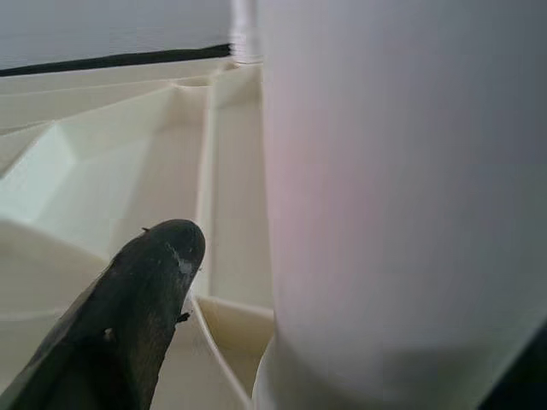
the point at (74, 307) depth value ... 6.6 cm.
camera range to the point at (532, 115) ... 6.9 cm.
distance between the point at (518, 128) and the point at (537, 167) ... 0.9 cm.
